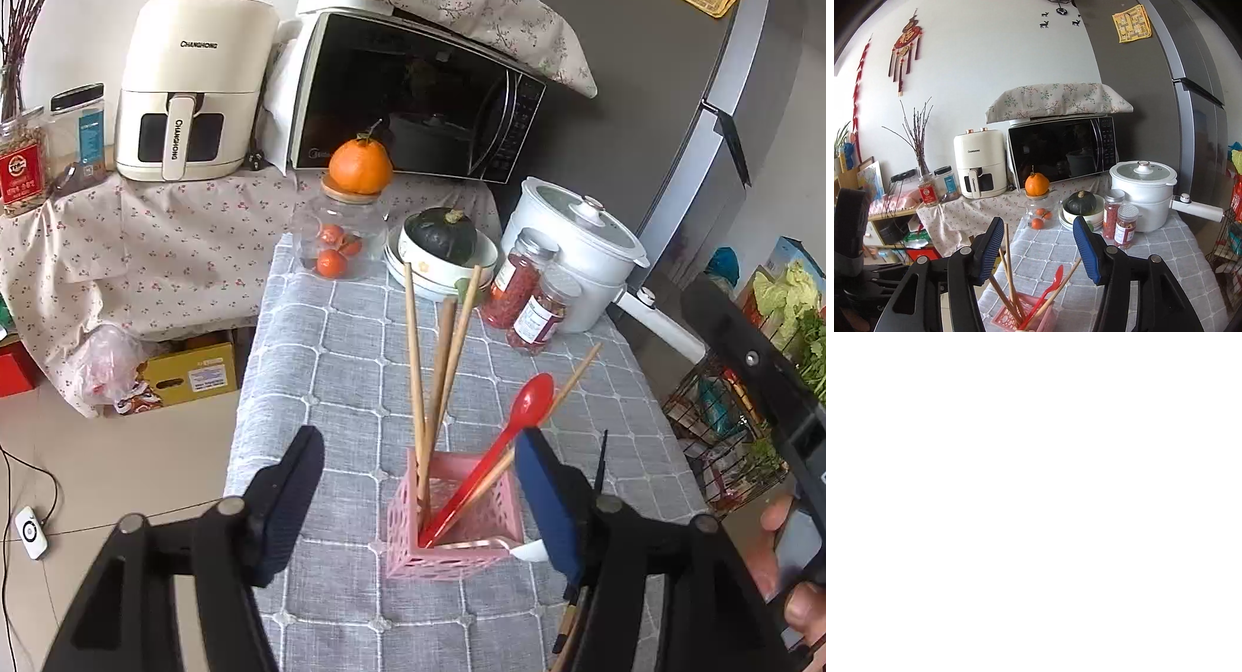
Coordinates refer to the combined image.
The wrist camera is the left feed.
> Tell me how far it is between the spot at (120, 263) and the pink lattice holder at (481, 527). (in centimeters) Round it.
58cm
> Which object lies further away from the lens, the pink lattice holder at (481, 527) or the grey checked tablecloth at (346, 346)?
The grey checked tablecloth
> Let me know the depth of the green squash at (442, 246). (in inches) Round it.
19in
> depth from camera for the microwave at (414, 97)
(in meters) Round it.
0.48m
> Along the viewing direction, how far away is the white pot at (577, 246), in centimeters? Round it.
46cm
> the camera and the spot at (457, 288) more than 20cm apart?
Yes
